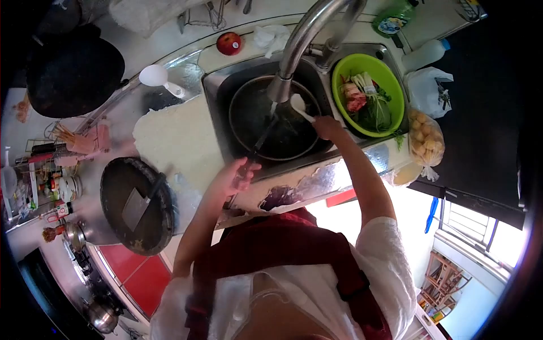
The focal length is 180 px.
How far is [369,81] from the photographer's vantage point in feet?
1.675

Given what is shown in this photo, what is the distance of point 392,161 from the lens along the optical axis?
1.598 ft

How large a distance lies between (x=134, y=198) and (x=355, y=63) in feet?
3.110

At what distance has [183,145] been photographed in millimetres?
497

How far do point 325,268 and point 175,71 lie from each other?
662 mm

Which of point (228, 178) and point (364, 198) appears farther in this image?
point (228, 178)

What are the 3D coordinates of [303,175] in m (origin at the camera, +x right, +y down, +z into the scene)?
(0.110, 0.026, 0.500)

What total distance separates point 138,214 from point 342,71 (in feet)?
2.937

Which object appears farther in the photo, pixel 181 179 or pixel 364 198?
pixel 181 179

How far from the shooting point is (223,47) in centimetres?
41.0

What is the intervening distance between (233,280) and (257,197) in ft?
1.027

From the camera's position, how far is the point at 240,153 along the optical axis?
547 mm

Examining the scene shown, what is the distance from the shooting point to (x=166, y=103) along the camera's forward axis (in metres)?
0.482

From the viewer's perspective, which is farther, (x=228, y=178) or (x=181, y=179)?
(x=181, y=179)

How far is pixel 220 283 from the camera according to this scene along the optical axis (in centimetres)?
19.6

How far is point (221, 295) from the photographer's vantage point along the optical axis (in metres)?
0.182

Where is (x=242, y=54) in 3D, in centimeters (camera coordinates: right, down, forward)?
(-7.2, -35.3, 46.7)

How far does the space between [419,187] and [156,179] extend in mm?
1111

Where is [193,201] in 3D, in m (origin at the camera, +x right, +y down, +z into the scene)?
(-0.230, 0.113, 0.516)

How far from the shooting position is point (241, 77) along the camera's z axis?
569 mm

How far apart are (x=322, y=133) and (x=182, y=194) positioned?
47.1cm
